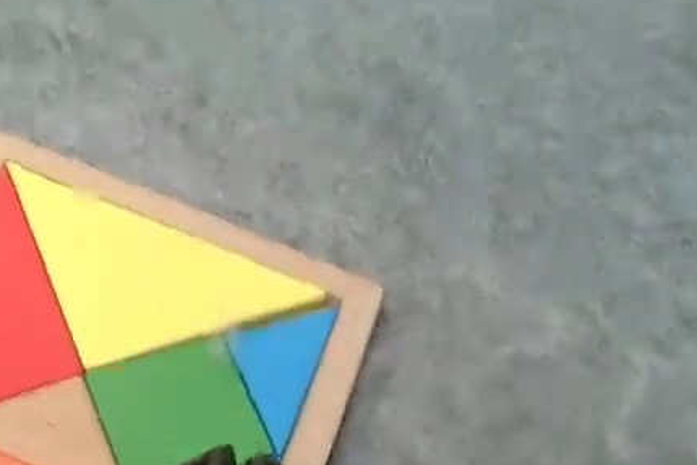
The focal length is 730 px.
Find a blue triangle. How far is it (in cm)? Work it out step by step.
Pixel: (277, 355)
Opposite edges: (230, 352), (310, 383)
Apparent span = √((310 − 230)² + (383 − 352)²) = 86 px
Physical span ≈ 2.3 cm
Distance from the camera = focal length × physical span ÷ apparent span = 730 × 2.3 ÷ 86 = 19.5 cm
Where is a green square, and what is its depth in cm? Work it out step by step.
Pixel: (174, 404)
Opposite edges: (106, 433), (246, 393)
Apparent span = √((246 − 106)² + (433 − 393)²) = 146 px
Physical span ≈ 3.6 cm
Distance from the camera = focal length × physical span ÷ apparent span = 730 × 3.6 ÷ 146 = 18.0 cm
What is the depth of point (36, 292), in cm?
19.2
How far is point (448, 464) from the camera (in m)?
0.191
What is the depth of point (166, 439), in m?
0.181
